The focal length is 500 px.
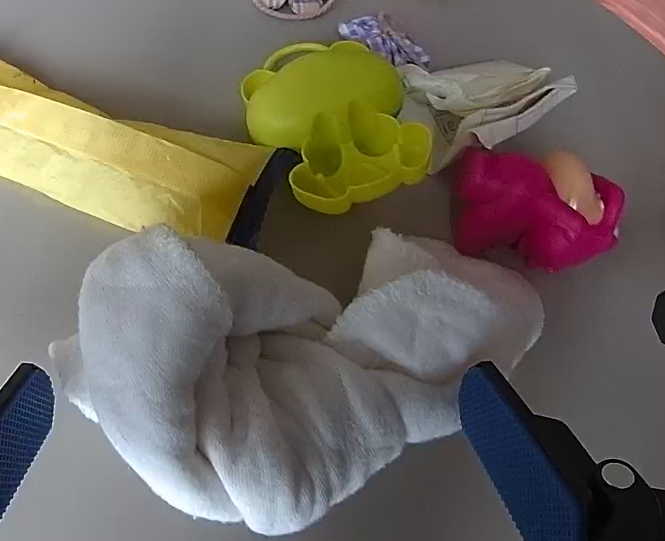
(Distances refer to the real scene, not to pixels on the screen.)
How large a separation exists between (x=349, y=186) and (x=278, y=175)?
22 mm

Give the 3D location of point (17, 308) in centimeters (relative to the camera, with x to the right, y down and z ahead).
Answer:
(-9.7, 1.3, 13.2)

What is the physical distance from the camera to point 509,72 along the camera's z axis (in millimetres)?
181

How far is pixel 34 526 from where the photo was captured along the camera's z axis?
0.111m

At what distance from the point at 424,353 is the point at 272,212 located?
7.3 centimetres

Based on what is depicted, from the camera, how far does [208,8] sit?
0.192 m

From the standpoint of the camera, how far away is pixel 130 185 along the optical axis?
134mm

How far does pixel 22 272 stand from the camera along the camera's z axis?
0.136 m

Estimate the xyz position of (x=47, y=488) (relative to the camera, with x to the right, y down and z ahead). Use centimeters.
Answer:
(-7.9, 6.5, 11.6)

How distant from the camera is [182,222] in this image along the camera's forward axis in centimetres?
13.7

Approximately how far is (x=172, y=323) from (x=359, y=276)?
8.2 centimetres

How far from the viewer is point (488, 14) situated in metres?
0.233

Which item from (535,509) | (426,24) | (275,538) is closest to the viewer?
(535,509)

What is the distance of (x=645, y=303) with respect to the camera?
189 mm

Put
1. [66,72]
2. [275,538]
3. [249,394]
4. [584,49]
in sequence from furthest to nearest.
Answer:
[584,49], [66,72], [275,538], [249,394]

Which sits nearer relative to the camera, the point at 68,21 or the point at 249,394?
the point at 249,394

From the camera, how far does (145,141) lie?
0.133 m

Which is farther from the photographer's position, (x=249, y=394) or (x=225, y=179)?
(x=225, y=179)

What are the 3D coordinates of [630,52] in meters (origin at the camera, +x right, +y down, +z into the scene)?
(0.202, -0.136, 0.262)

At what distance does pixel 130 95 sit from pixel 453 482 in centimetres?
17.7

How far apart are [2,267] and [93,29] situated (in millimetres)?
111

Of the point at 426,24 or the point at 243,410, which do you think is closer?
the point at 243,410

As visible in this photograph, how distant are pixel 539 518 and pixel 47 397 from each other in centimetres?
10.5
